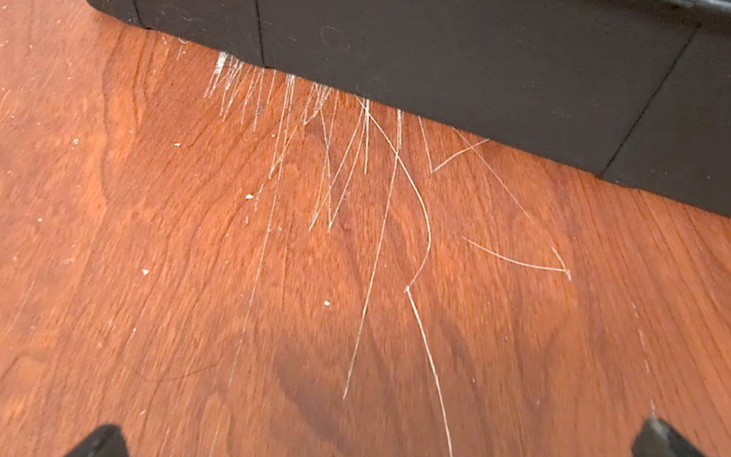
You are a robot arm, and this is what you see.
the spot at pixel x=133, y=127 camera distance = 21.9 cm
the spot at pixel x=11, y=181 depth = 20.5 cm
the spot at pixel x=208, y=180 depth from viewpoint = 20.8 cm
